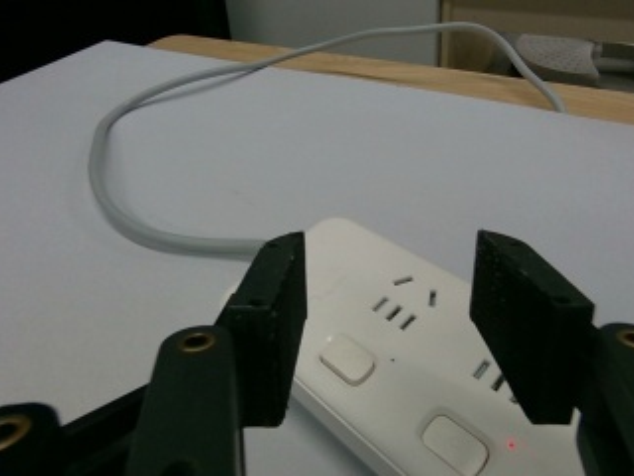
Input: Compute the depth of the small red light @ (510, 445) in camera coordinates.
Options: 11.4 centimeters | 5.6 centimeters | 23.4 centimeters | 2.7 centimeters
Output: 11.4 centimeters
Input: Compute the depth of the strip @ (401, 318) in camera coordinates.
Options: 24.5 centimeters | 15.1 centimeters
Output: 15.1 centimeters
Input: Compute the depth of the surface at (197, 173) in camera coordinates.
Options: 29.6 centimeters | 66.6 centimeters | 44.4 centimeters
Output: 29.6 centimeters
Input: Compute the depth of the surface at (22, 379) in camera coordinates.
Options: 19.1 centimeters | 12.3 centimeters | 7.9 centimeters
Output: 19.1 centimeters
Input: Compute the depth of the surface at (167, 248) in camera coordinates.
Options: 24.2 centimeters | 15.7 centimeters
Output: 24.2 centimeters
